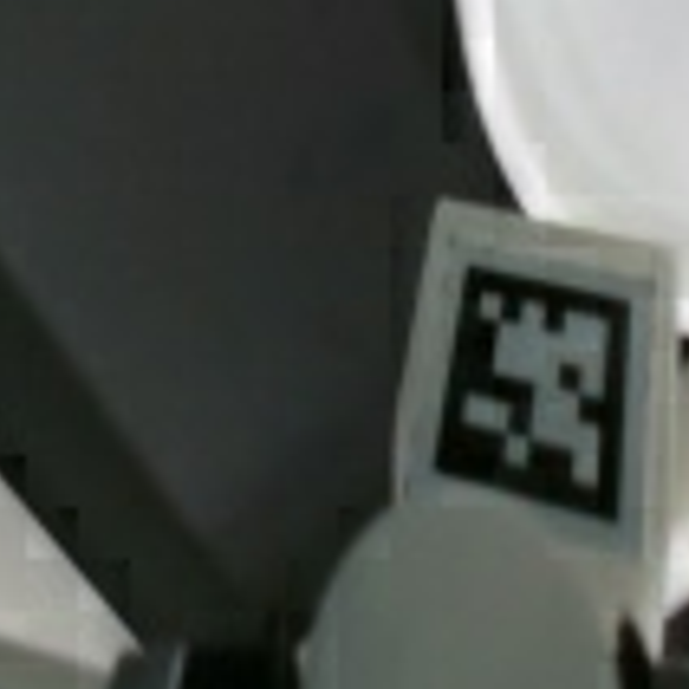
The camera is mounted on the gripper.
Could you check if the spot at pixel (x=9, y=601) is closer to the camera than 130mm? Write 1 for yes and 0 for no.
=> 0
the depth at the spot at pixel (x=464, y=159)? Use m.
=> I'd say 0.262m.
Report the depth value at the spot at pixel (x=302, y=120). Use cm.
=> The depth is 25.1cm.
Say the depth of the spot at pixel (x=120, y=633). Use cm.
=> Its depth is about 33.1cm.
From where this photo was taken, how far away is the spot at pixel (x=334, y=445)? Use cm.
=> Roughly 30.6cm.
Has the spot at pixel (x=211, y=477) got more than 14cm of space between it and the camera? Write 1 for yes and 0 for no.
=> 1
